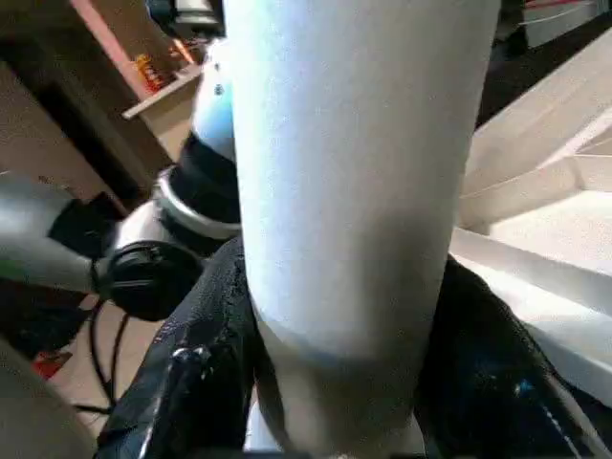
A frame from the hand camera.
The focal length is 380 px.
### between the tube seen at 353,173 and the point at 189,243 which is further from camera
The point at 189,243 is farther.

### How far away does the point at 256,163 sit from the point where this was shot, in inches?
Looks like 2.5 inches.

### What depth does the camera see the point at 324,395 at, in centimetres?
7.8 centimetres, roughly.

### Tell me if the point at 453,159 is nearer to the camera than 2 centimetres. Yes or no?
no

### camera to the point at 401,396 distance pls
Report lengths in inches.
It's roughly 3.2 inches from the lens.

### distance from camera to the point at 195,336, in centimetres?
6.8 centimetres, roughly.

